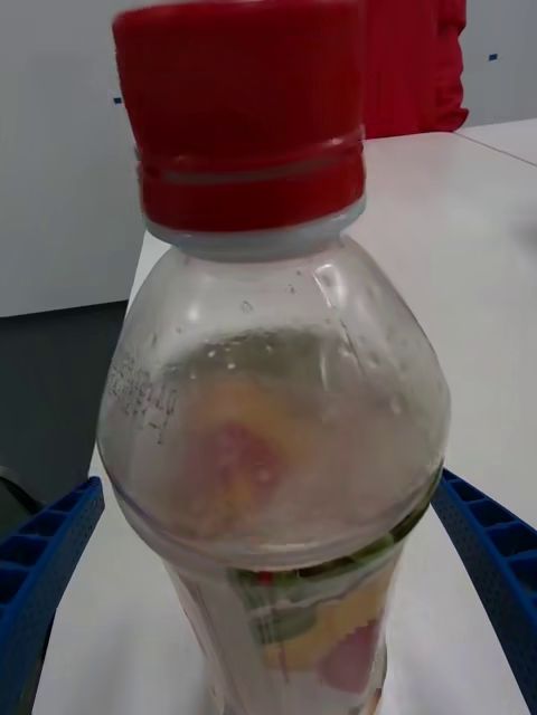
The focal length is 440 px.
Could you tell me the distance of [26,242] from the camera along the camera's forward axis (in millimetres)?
1739

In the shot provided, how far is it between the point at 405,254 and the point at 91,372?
1.41 m

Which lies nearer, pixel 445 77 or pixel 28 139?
pixel 445 77

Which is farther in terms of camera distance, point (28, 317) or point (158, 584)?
point (28, 317)

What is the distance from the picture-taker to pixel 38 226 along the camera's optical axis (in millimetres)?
1709

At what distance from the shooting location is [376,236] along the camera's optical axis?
19.95 inches

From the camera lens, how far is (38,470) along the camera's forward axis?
126.5cm

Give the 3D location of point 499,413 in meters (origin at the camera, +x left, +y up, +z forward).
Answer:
(-0.149, -0.034, 0.276)

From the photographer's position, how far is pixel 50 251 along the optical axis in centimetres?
177.6

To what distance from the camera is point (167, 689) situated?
168 millimetres

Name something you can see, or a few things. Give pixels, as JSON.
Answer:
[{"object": "bottle", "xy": [274, 447]}]

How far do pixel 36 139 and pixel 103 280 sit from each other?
57.7 centimetres

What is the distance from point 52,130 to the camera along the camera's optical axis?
1.52m

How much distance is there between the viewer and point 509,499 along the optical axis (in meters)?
0.23

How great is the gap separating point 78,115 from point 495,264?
158.0cm

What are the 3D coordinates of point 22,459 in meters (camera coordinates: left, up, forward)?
(0.717, -0.295, 1.298)

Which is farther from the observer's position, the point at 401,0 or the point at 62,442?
the point at 62,442

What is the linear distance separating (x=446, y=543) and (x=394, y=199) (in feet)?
1.69
